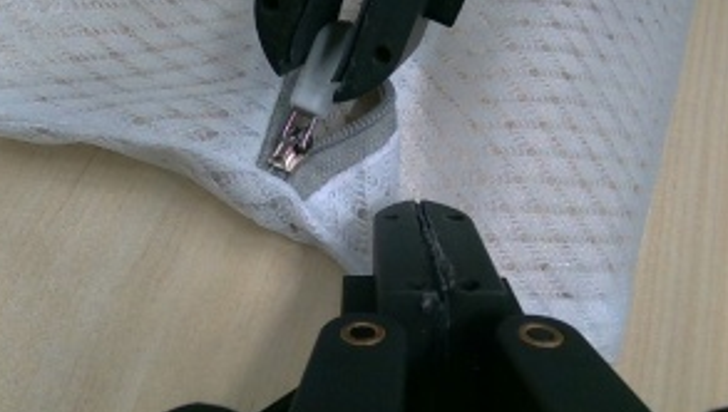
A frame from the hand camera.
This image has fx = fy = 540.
the point at [319, 276] distance from viewpoint: 0.112 metres.
the grey zip tape located at [351, 132] z distance from camera: 0.111 metres.
the grey zip tape located at [351, 132] / the point at [480, 58] distance: 0.046 metres.
camera-nearest of the point at [282, 172] and the point at [605, 256]: The point at [282, 172].
